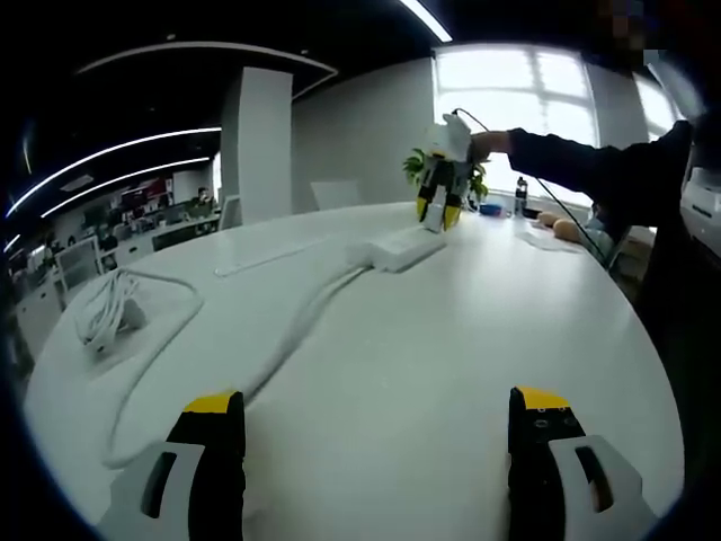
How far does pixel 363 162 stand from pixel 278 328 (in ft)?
9.876

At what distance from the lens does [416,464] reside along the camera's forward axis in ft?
0.278

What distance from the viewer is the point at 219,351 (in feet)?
0.515

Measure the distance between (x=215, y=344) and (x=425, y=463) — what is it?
6.97 inches

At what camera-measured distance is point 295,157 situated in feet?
11.362

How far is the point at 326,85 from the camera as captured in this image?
8.530 feet

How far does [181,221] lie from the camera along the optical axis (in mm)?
1863

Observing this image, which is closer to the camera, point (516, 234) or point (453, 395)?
point (453, 395)

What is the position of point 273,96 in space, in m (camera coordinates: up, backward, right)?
(2.261, -2.019, -1.178)

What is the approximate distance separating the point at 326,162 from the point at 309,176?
443 mm

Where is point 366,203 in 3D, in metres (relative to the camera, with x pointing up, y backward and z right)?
(1.036, -2.935, -0.056)

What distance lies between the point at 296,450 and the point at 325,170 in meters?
3.607

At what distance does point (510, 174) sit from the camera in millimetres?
1851

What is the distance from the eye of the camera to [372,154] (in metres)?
2.632

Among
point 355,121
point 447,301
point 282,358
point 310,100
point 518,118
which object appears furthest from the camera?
point 310,100

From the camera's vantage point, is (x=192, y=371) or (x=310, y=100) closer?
(x=192, y=371)

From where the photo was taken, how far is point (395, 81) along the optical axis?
6.746ft

